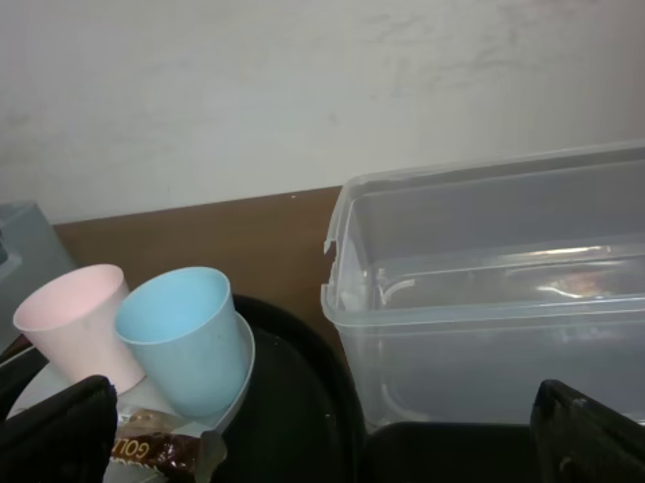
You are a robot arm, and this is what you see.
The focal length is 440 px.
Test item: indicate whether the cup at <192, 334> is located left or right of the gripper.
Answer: left
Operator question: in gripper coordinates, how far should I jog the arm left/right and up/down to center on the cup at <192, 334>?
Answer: 3.0 in left, 3.3 in down
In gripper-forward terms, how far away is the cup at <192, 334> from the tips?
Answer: 5.3 in
